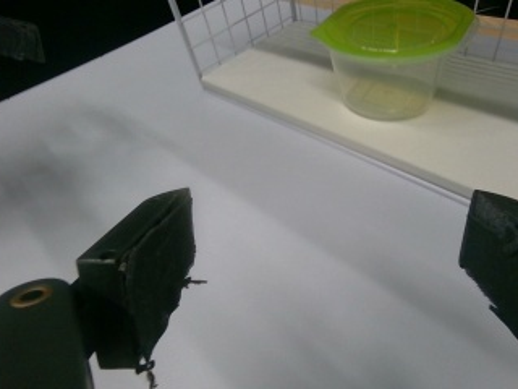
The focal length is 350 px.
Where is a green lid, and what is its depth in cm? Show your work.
Location: (410, 29)
Opposite edges: (314, 30), (468, 30)
Span in pixels = 468 − 314 = 154 px
True span ≈ 10.4 cm
Depth = focal length × true span / span in pixels = 350 × 10.4 / 154 = 23.6 cm
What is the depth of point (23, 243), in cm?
26.2
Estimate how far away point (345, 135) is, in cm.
27.1
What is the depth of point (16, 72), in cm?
47.8
